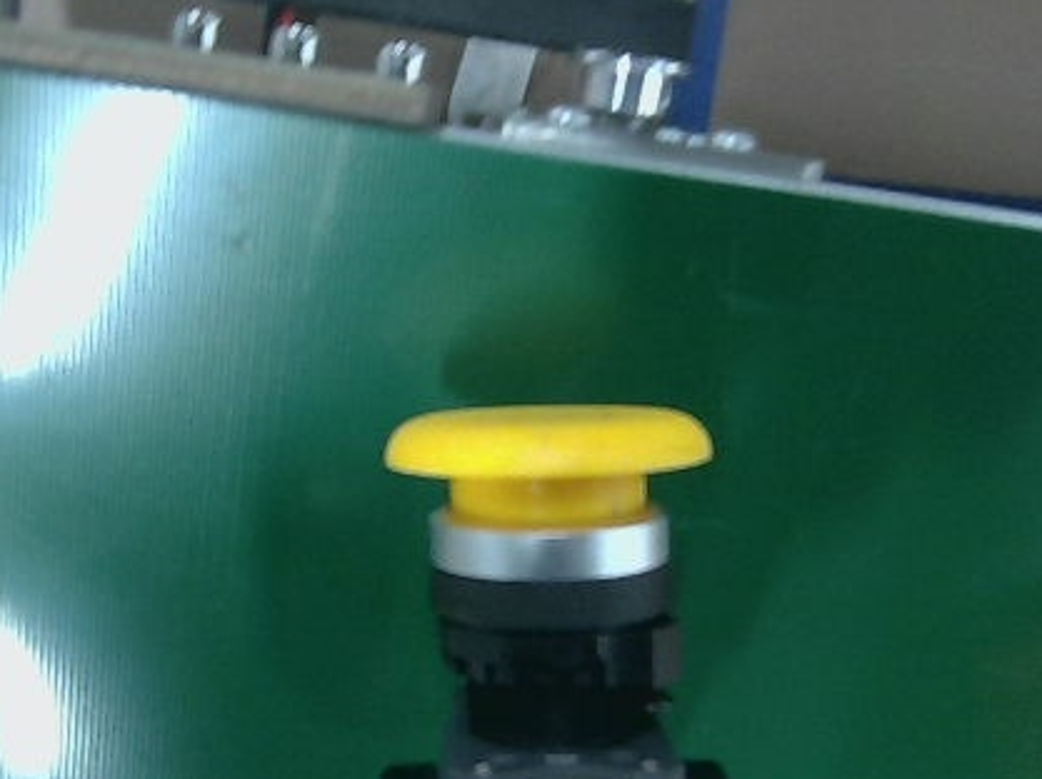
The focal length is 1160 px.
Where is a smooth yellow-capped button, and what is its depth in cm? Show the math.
Position in the image: (528, 465)
Edge pixels: (388, 465), (693, 465)
Size in pixels = 693 - 388 = 305 px
Actual size ≈ 3.6 cm
Depth = focal length × actual size / size in pixels = 1160 × 3.6 / 305 = 13.7 cm
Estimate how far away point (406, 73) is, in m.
0.162
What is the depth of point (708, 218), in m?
0.164
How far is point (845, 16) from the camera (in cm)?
22.7
